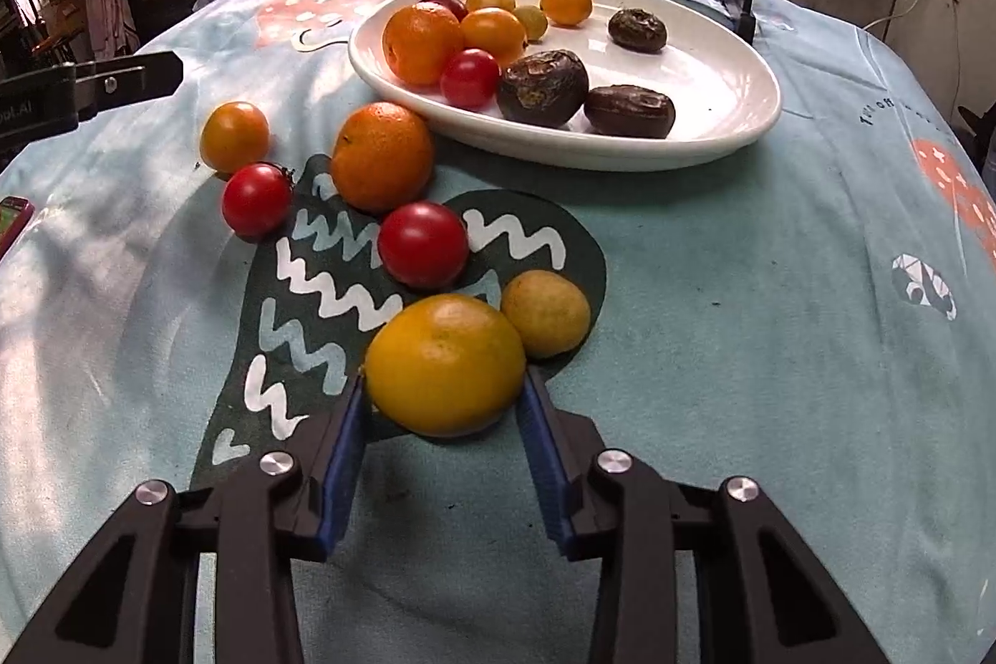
Input: Slicing the image top to bottom at a point between the dark brown fruit located at <618, 109> and the big orange located at <383, 150>, would the big orange located at <383, 150> be in the left or right half?
Output: Left
Input: Quick one: tapping the dark brown fruit located at <618, 109> to move it farther from the red tomato located at <423, 241>. right or left side, as seen in the image?
Output: Left
Input: Looking at a transparency of this image from the side where it reads correctly, is the white plate located at <722, 89> to the right or left?
Output: Right
Input: A scan reads the image's pixels row by row starting from the top. Which does it reach first, the red tomato located at <423, 241> or the dark brown fruit located at <618, 109>?
Output: The dark brown fruit
